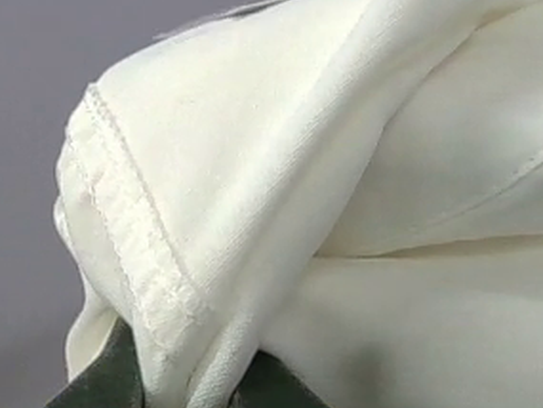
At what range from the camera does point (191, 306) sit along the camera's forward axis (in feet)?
0.323

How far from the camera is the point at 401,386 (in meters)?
0.134

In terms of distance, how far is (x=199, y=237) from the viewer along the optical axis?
104 mm

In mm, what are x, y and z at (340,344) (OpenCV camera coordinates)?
(11, 24, 130)

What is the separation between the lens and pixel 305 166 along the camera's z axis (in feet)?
0.352

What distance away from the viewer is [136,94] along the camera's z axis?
123mm

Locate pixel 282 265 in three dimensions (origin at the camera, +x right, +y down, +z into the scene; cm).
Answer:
(0.1, 0.9, 10.6)

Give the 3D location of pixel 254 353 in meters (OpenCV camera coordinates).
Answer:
(-0.003, 0.022, 0.110)

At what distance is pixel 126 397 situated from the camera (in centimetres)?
9.0

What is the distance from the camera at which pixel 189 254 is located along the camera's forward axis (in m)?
0.102

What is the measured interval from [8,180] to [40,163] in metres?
0.028

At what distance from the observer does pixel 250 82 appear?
0.118 meters

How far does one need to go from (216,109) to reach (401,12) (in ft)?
0.102

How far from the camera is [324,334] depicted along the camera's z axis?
12.8cm

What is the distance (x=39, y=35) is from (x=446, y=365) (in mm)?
454

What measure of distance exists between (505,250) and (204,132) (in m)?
0.067

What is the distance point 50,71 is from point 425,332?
452 millimetres
